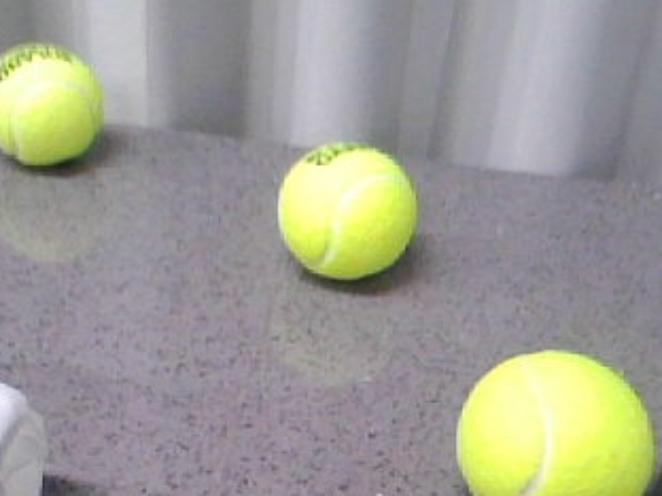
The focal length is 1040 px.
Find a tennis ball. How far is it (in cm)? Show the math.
Position in the image: (554, 429)
Edges: (459, 458), (651, 434)
Size in pixels = sqrt((651 - 459)^2 + (458 - 434)^2) = 193 px
True size: about 6.5 cm
Distance from the camera = focal length * true size / size in pixels = 1040 * 6.5 / 193 = 35.0 cm
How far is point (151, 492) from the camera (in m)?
0.391
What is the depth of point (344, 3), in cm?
62.0
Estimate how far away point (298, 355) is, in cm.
47.1
